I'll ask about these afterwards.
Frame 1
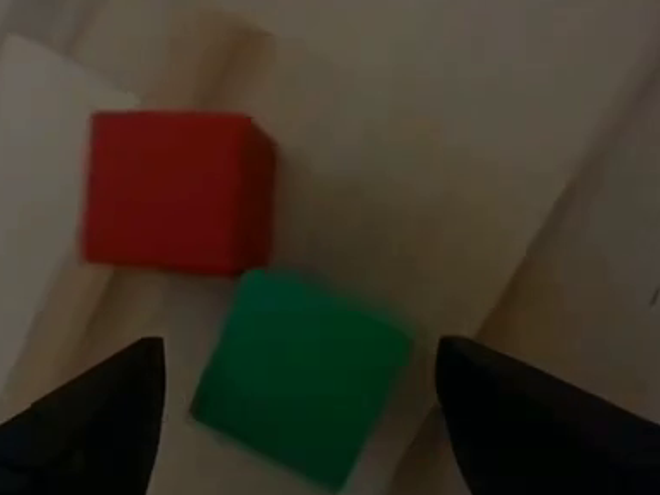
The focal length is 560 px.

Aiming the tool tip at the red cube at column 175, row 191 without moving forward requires 2cm to the left and 3cm up.
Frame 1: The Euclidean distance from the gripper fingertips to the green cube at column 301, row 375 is 1cm.
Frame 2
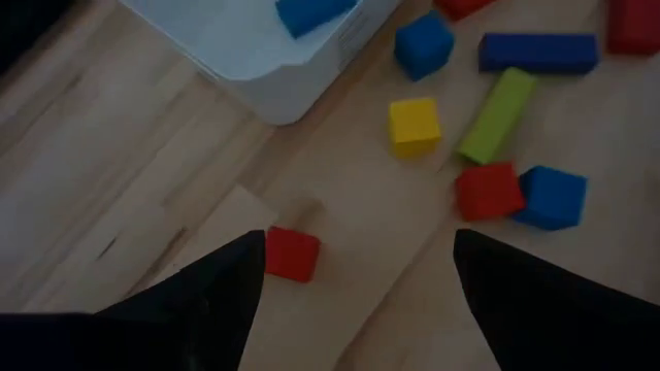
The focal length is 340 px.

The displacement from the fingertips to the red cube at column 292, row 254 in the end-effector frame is 4cm to the left, 5cm down and 8cm forward.
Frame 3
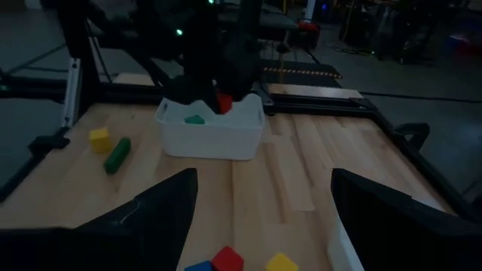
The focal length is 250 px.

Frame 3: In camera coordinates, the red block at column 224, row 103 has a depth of 45cm.
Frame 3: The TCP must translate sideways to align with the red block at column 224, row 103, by 5cm to the left.
